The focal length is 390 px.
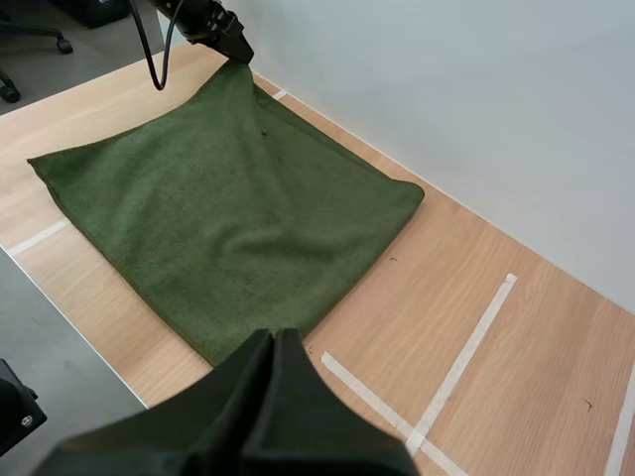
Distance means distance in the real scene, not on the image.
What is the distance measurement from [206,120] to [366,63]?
24.5 centimetres

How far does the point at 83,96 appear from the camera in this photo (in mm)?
573

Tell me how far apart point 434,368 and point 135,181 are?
0.422m

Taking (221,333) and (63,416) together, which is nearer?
(221,333)

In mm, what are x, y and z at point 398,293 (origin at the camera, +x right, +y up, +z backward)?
(90, -61, -450)

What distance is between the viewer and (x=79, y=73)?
166.6cm

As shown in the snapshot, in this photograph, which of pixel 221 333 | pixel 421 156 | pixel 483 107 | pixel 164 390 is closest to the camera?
pixel 164 390

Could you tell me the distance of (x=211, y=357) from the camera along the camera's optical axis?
0.378 m

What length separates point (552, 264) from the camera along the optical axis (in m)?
0.503

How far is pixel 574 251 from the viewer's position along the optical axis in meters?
0.476

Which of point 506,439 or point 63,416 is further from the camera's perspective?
point 63,416

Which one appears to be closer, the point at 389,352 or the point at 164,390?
the point at 164,390

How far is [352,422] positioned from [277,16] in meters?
0.609

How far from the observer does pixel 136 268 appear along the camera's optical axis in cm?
42.3

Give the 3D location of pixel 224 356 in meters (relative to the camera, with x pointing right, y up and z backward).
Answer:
(-0.096, -0.114, -0.379)

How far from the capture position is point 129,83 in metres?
0.604

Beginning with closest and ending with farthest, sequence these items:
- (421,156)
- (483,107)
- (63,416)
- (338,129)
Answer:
(483,107) < (421,156) < (338,129) < (63,416)

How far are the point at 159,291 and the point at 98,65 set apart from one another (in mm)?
1758

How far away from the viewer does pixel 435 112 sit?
48.4cm

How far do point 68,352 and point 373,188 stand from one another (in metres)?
1.014

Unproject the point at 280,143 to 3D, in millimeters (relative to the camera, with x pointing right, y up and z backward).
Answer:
(-61, 143, -563)

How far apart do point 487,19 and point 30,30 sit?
2.063 meters

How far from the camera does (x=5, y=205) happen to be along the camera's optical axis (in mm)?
450
